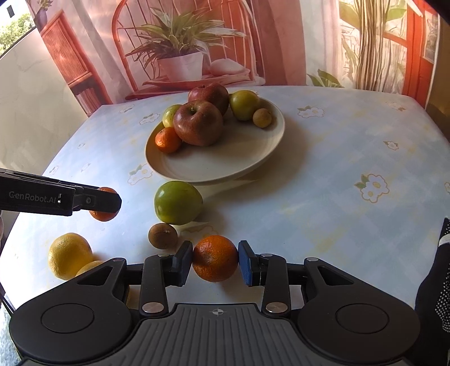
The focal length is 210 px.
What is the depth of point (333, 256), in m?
0.164
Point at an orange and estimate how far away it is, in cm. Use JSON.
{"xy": [214, 258], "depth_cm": 13.3}
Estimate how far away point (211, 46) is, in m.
0.432
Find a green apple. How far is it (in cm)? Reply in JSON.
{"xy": [179, 202], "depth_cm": 19.8}
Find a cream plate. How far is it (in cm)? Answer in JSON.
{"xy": [244, 146], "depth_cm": 27.1}
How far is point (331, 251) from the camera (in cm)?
16.7
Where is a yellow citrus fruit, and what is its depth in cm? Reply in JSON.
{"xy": [71, 252], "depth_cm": 18.6}
